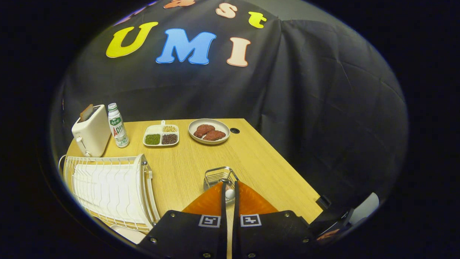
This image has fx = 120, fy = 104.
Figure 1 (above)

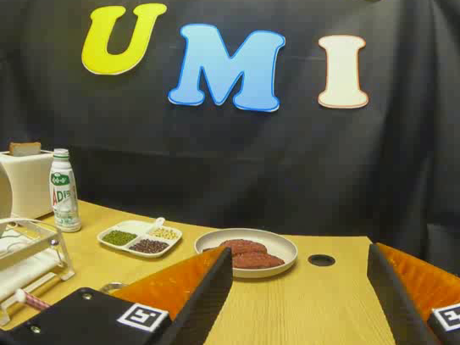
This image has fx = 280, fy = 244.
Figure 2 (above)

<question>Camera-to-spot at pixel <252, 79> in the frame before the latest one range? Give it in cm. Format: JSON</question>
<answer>{"result_cm": 86.7}</answer>
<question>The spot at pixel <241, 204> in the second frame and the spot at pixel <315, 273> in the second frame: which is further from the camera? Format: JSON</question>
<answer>{"result": "spot at pixel <241, 204> in the second frame"}</answer>
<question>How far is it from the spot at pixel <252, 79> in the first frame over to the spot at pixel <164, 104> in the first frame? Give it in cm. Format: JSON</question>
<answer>{"result_cm": 66.8}</answer>
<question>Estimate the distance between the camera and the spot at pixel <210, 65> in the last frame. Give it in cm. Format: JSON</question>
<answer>{"result_cm": 81.2}</answer>
